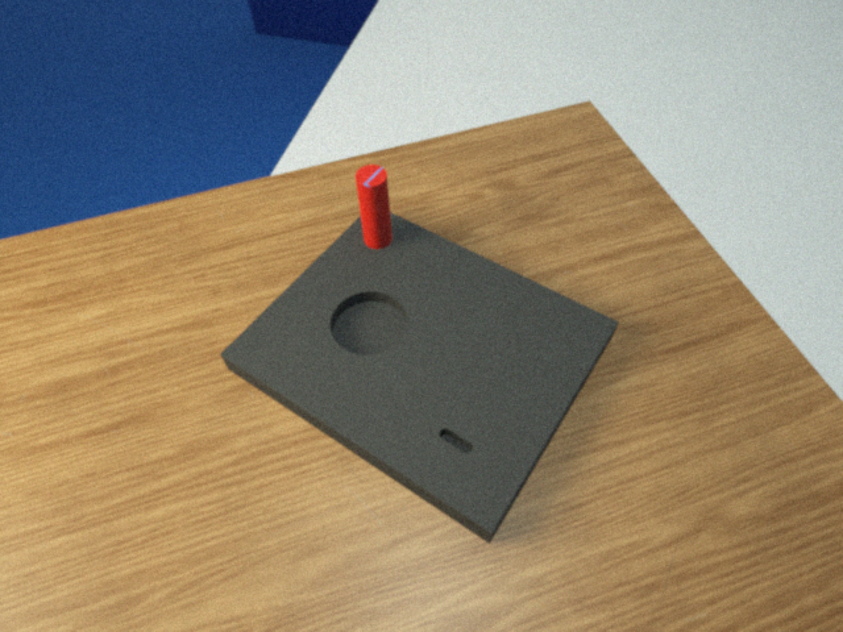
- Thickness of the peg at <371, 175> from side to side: 1.9 centimeters
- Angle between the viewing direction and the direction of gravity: 35 deg
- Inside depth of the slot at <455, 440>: 0.8 centimeters
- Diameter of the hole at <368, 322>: 4.6 centimeters
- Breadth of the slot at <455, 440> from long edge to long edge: 0.6 centimeters
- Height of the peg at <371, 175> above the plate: 5.4 centimeters
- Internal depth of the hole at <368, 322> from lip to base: 1.0 centimeters
